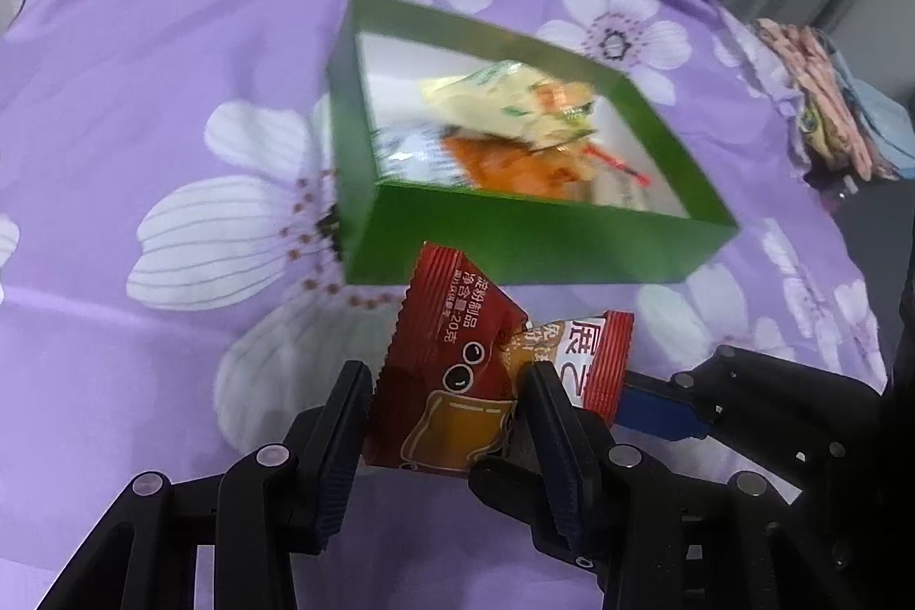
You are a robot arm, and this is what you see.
<question>If this photo were flipped left-to-right, on which side would the purple flowered cloth at pixel <115, 287> appear, left or right?</question>
<answer>right</answer>
<question>If the left half of the photo were blacked out, could you still see the part of the purple flowered cloth at pixel <115, 287>?</question>
<answer>no</answer>
